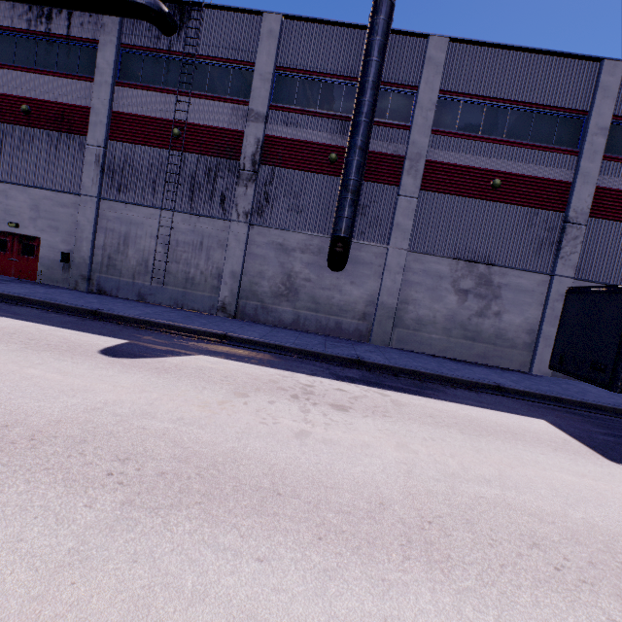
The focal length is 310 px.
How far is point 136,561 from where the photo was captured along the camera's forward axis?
259cm

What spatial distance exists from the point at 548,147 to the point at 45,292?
24212mm

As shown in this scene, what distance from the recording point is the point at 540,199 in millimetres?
14992

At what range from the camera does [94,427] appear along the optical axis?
4.44 metres

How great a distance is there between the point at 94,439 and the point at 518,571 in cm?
519

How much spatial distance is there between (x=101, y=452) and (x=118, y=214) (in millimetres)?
15910

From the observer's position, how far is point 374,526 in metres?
3.47

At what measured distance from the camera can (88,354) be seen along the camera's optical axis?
7480mm

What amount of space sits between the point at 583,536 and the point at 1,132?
26264 mm

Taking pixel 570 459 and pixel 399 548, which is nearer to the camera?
pixel 399 548

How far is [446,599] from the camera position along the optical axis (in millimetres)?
2744

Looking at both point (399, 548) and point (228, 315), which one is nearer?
point (399, 548)

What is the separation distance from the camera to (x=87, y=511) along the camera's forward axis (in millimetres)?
2994

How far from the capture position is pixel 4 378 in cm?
545

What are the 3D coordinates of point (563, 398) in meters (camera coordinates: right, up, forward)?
(8.87, -3.09, 10.94)

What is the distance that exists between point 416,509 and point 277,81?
723 inches

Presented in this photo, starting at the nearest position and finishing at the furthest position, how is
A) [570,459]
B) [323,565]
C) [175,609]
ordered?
[175,609]
[323,565]
[570,459]

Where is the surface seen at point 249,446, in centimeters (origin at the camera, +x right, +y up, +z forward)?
(-92, -203, 465)

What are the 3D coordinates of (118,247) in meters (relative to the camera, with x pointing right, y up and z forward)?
(-10.13, 3.34, 16.33)

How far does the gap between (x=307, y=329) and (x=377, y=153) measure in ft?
30.9

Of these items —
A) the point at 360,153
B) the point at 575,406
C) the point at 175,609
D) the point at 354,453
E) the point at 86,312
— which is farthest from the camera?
the point at 360,153

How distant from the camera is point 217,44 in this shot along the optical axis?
15406mm

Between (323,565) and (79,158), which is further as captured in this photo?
(79,158)
